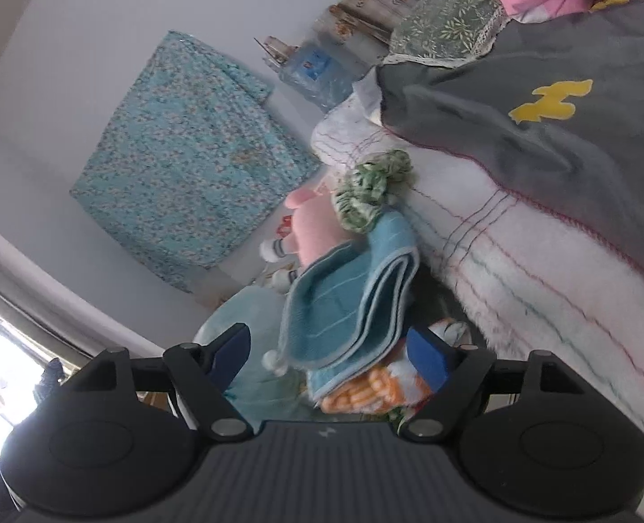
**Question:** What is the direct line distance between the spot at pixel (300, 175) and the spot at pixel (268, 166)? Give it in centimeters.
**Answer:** ~24.1 cm.

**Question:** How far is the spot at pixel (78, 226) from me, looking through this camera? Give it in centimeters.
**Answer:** ~159.1 cm.

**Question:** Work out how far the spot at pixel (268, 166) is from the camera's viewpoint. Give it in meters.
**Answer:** ~1.790 m.

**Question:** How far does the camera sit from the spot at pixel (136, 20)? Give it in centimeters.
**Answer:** ~129.5 cm.

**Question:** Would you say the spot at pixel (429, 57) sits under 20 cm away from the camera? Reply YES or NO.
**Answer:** NO.

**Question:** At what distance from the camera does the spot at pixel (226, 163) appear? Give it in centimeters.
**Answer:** ~172.7 cm.

